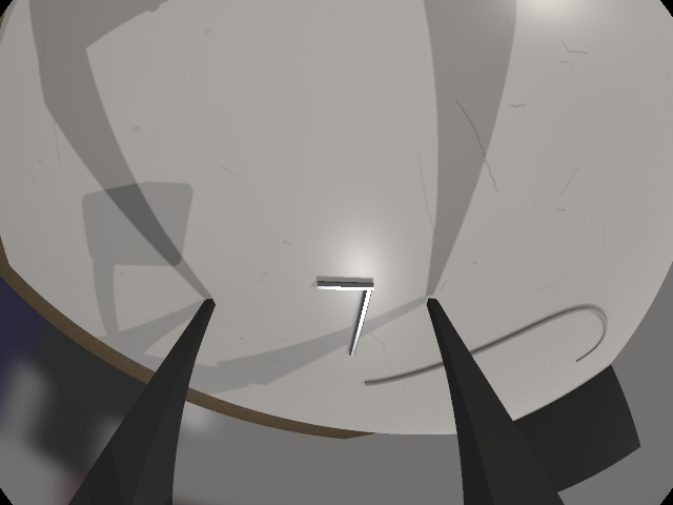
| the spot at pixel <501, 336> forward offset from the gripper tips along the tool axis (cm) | 0.6 |
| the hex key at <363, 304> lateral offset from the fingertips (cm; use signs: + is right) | +2.1 |
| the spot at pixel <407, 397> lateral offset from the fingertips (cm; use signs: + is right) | +8.2 |
